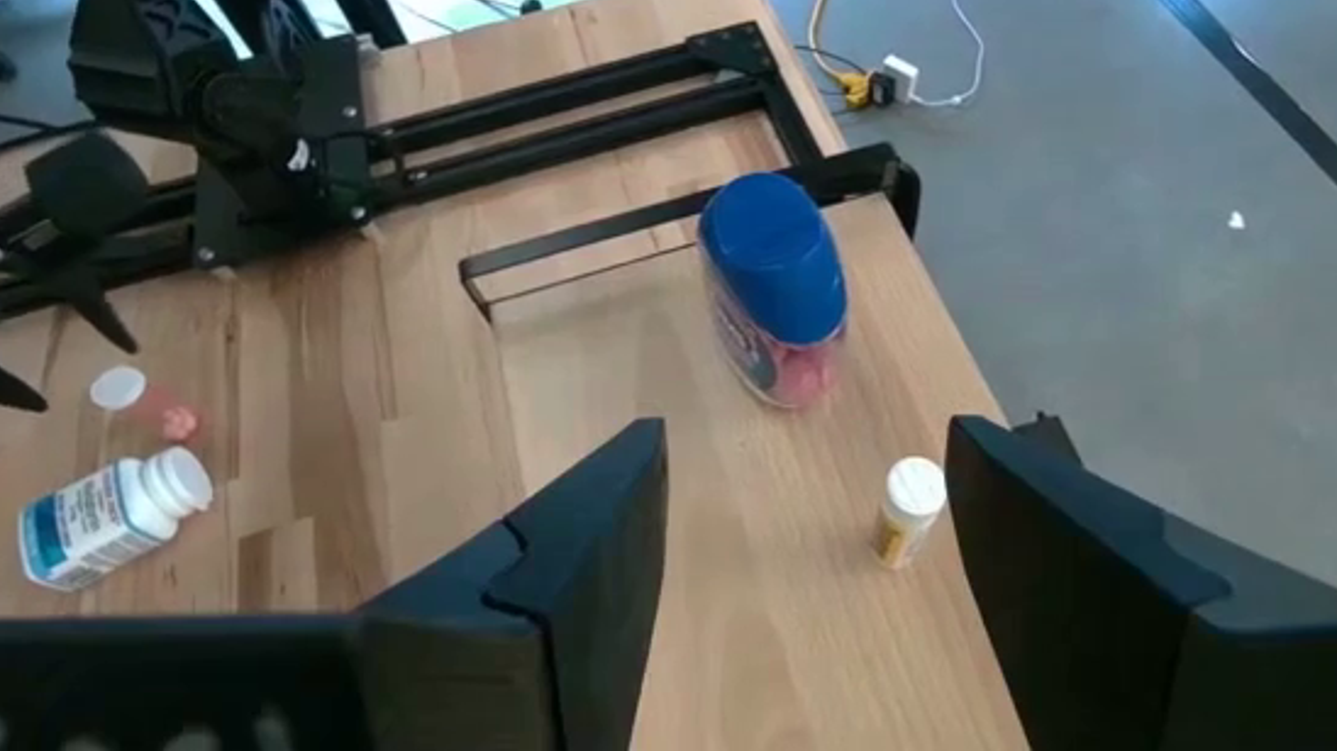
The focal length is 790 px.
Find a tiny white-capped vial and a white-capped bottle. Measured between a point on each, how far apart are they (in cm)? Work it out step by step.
Tiny white-capped vial: at (916, 481), depth ≈ 23.6 cm
White-capped bottle: at (103, 520), depth ≈ 43.0 cm
Offset across the image ≈ 41.0 cm
Depth offset = 43.0 - 23.6 = 19.4 cm
Total distance = √(offset across the image² + depth offset²) = √(41.0² + 19.4²) = 45.4 cm
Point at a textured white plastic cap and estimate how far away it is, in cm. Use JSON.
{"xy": [120, 384], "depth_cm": 49.7}
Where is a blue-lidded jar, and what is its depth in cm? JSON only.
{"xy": [764, 237], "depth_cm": 26.5}
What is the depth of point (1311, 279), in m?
1.50
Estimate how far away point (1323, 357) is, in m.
1.41
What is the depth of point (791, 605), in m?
0.29
